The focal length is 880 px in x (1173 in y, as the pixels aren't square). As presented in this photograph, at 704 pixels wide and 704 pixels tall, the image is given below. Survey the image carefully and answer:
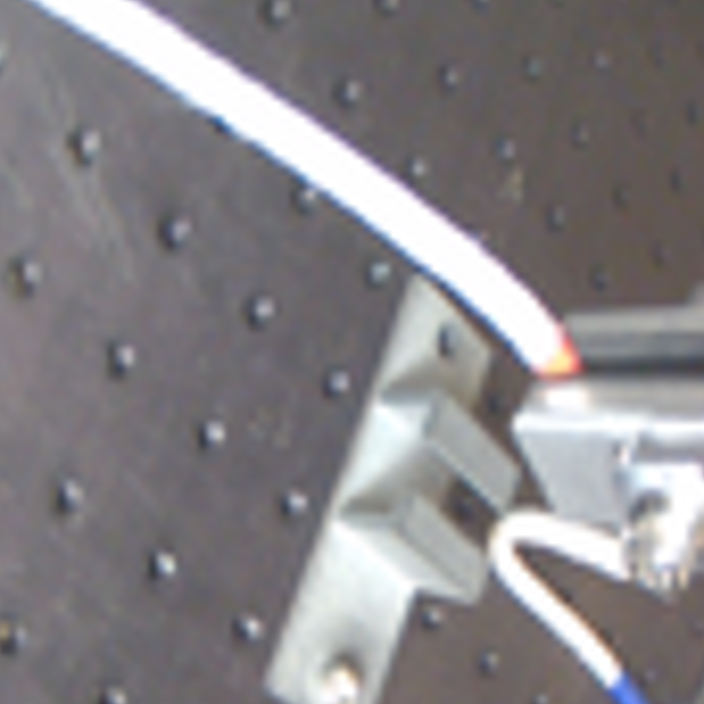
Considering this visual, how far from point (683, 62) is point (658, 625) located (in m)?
0.157

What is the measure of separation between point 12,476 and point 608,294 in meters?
0.190

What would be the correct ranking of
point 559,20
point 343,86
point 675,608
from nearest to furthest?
1. point 343,86
2. point 559,20
3. point 675,608

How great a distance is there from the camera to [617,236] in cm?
28.3

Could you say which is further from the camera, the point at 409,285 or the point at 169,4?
the point at 409,285

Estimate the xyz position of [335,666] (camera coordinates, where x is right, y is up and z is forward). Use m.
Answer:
(-0.004, -0.057, 0.209)

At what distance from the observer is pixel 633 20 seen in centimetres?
29.3

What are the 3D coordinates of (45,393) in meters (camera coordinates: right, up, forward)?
(-0.064, -0.006, 0.177)

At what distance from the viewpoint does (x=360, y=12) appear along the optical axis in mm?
225

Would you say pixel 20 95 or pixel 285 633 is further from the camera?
pixel 285 633

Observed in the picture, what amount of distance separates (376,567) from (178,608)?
53mm

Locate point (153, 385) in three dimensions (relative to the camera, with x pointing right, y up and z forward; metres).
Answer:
(-0.044, -0.005, 0.190)

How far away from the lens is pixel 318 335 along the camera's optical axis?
21.5 centimetres

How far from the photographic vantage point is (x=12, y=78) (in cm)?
17.4

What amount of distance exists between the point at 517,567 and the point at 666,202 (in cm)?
12.1

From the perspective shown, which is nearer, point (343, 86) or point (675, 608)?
point (343, 86)

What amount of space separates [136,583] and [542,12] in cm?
17.7

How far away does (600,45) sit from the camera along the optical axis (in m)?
0.281

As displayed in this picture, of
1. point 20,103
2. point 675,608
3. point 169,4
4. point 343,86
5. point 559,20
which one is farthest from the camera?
point 675,608

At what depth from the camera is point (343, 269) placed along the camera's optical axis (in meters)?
0.220

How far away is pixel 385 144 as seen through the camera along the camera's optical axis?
0.750 ft

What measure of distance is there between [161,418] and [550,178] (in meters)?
0.136

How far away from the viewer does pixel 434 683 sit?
23.3 centimetres
